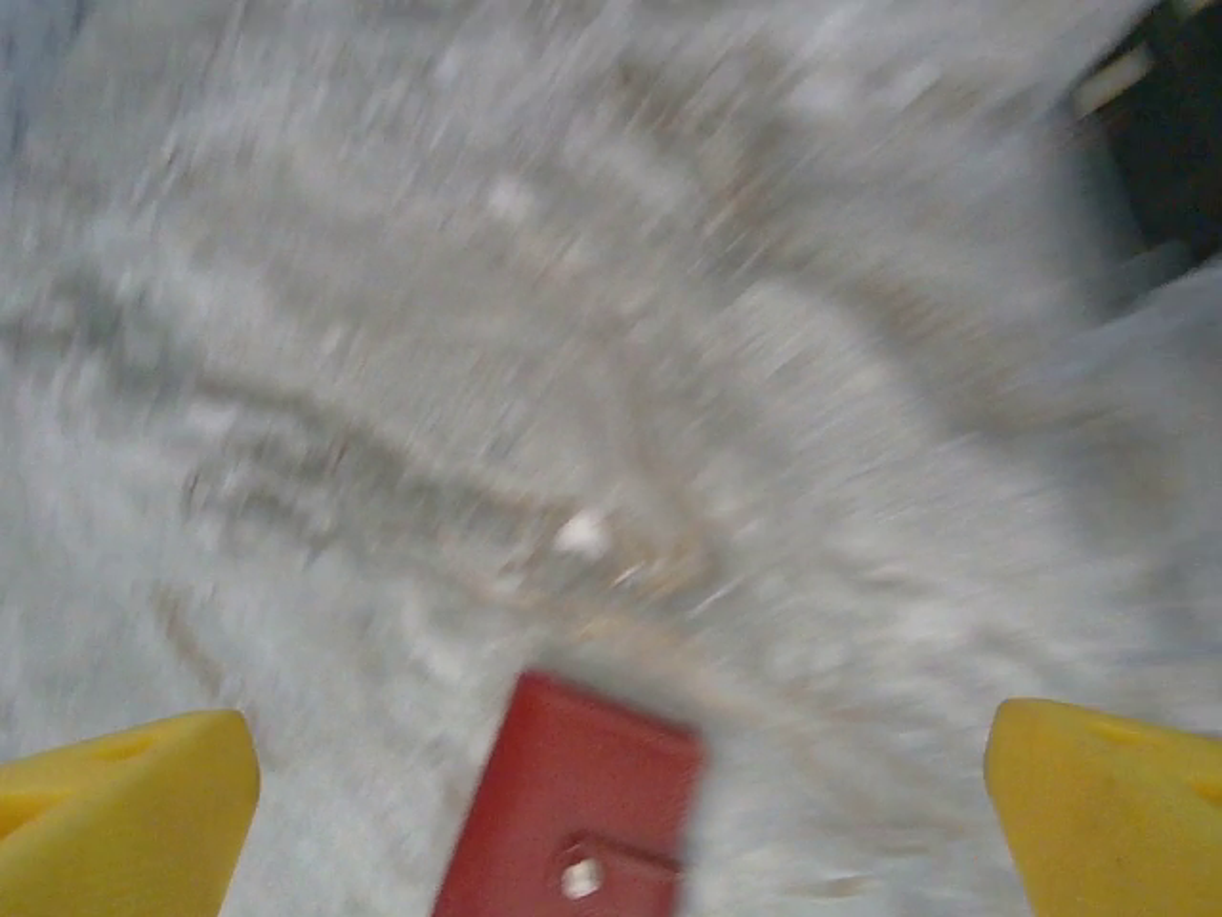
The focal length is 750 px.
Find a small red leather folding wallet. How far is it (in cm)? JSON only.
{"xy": [587, 788], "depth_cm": 26.5}
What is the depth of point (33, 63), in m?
0.580
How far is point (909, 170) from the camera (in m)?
0.304
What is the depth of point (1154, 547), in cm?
23.5
